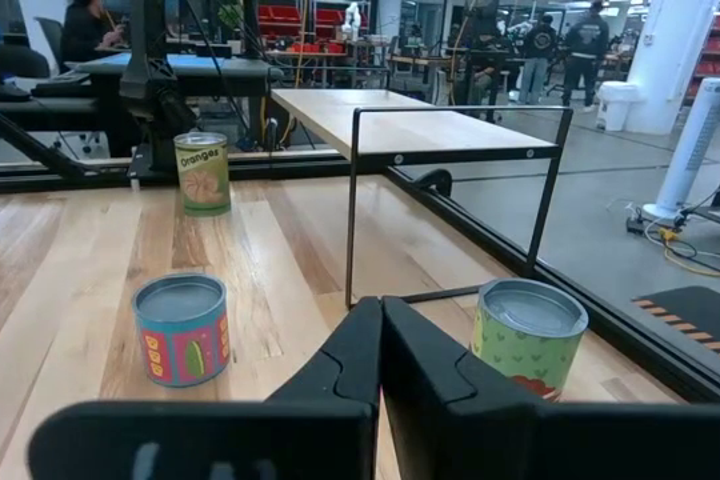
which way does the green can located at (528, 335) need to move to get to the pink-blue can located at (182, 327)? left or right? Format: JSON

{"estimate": "left"}

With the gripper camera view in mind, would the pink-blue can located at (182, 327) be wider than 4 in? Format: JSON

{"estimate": false}

